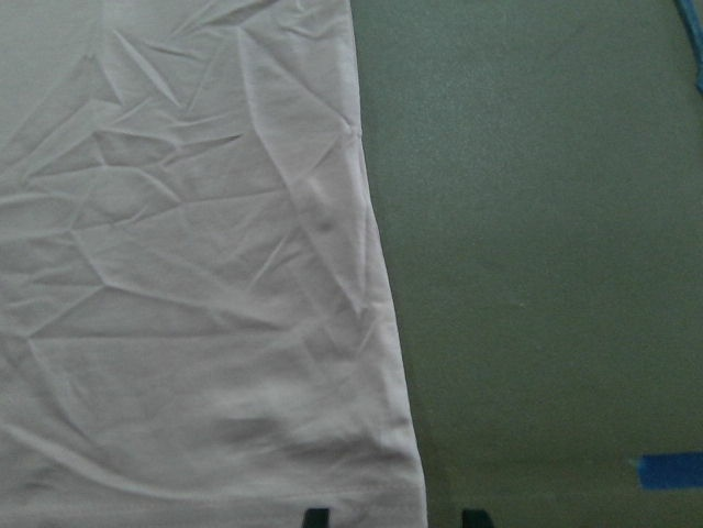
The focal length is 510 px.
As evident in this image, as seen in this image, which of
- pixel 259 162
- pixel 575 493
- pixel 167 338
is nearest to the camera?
pixel 575 493

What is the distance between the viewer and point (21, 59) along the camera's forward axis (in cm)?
22.4

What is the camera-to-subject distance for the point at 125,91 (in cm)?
21.5

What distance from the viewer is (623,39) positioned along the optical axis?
0.695ft

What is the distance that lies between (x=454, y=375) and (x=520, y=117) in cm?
10.6

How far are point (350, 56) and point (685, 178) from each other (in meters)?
0.140

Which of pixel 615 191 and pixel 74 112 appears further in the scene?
pixel 74 112

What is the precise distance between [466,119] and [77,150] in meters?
0.158

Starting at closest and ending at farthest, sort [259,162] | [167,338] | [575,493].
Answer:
[575,493] < [167,338] < [259,162]

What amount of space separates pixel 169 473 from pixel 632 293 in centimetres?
16.7

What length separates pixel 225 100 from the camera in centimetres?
21.1

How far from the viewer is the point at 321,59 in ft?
0.706

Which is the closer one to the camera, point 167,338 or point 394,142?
point 167,338

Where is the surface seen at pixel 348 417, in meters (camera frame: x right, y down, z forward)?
(-0.001, 0.051, 0.167)

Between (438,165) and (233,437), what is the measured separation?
0.123m

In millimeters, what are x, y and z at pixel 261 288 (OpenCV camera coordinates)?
(-33, 10, 183)

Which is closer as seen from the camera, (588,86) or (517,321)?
(517,321)

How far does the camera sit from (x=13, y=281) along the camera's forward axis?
0.622 feet

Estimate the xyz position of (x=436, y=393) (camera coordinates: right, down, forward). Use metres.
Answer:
(0.028, 0.043, 0.168)

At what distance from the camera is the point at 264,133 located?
204mm

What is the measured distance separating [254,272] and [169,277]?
0.031m

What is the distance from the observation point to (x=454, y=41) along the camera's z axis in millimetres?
216

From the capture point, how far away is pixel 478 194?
0.192 metres
